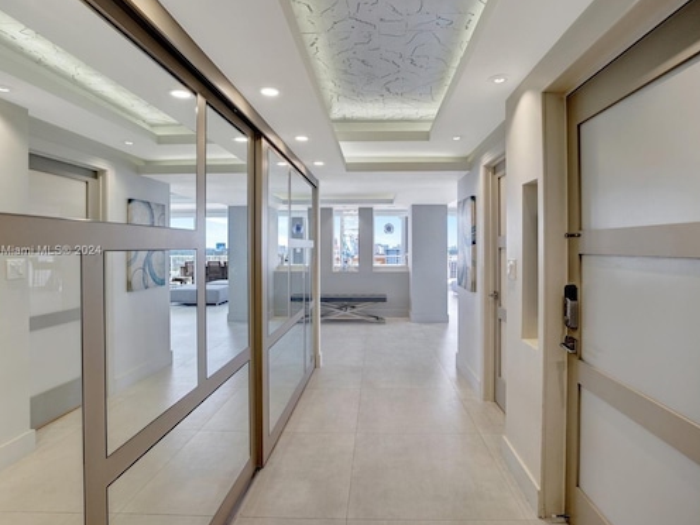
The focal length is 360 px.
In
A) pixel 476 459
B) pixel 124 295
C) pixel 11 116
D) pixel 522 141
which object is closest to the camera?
pixel 11 116

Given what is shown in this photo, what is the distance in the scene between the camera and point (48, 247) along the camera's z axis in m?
1.02

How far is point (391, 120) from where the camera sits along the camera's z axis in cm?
353

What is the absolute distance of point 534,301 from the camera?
7.30 ft

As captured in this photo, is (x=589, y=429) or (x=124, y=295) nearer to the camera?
(x=124, y=295)

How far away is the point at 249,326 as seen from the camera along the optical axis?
259 centimetres

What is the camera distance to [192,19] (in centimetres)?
145

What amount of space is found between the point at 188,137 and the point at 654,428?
2.31m

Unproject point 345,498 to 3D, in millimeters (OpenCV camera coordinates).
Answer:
(-19, 1429, 2267)

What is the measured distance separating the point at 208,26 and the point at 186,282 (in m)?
1.12

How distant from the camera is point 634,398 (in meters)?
1.45

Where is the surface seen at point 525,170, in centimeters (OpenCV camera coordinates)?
(107, -56, 213)

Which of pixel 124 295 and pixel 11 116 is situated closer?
pixel 11 116

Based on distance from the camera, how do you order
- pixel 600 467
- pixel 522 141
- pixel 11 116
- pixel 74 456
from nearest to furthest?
pixel 11 116 < pixel 74 456 < pixel 600 467 < pixel 522 141

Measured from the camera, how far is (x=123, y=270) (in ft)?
4.39

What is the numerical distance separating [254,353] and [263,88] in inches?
68.0

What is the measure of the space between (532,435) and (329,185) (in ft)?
15.2

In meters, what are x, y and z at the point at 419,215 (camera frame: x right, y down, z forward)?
(1.49, -1.00, 7.50)

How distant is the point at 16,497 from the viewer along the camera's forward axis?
97 cm

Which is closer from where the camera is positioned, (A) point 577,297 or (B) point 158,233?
(B) point 158,233

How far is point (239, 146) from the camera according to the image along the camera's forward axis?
238 cm

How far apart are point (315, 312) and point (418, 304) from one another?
3.26 meters

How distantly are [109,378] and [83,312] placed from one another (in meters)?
0.26
